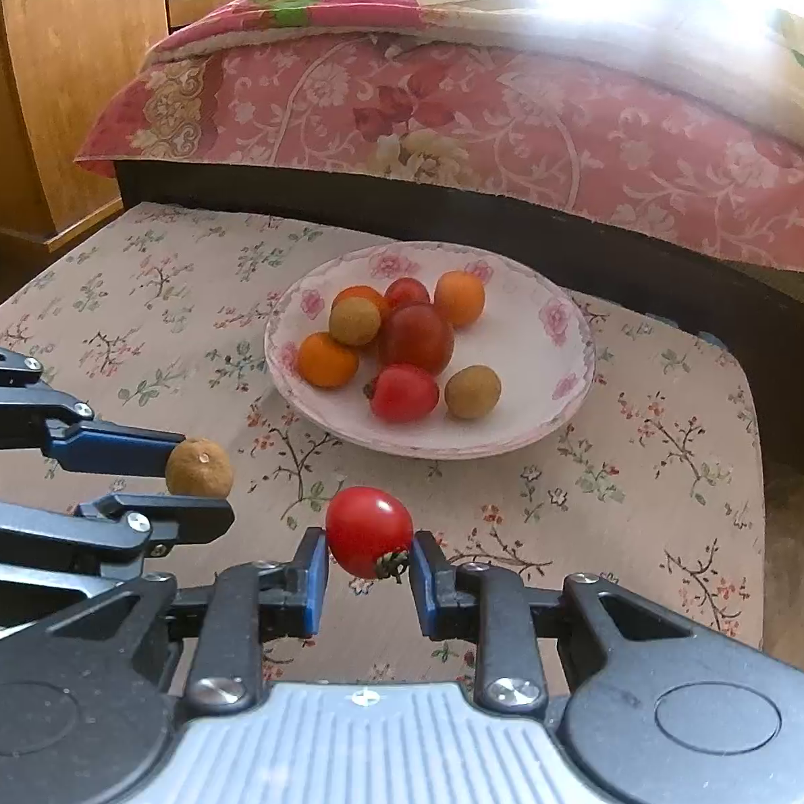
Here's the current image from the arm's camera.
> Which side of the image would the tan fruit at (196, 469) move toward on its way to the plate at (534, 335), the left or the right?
right
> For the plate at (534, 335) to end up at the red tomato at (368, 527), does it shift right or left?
left
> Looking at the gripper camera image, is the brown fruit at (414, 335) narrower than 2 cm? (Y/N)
N
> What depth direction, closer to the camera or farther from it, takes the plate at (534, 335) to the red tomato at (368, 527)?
closer
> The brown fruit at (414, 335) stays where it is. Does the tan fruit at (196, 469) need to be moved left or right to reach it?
right
